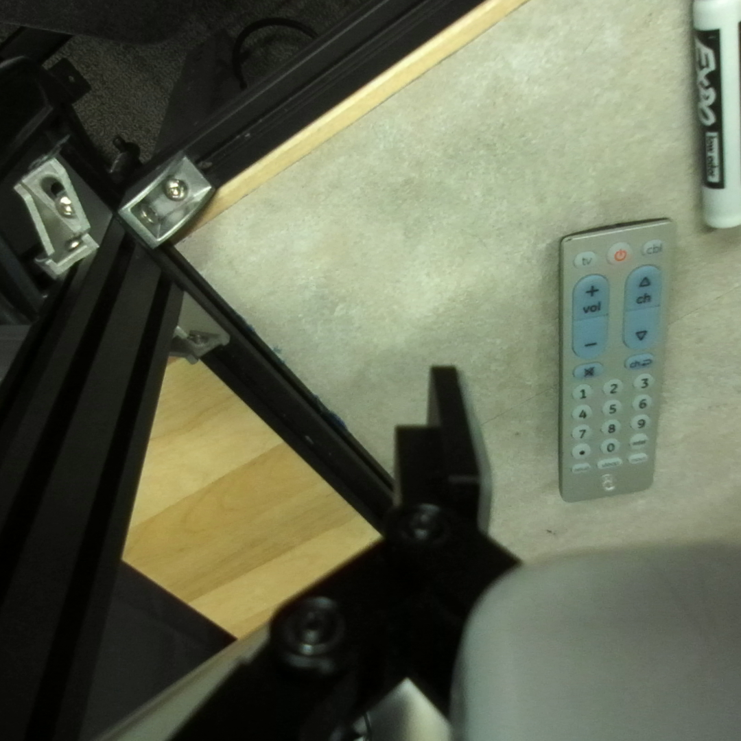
Q: Measured side to side, is the remote control at (615, 365) larger than 11 centimeters? Write 1 for yes and 0 for no.
A: 0
Q: Please tell me the depth of the remote control at (615, 365) as seen from the camera. Give it in cm.
A: 33.7 centimeters from the camera.
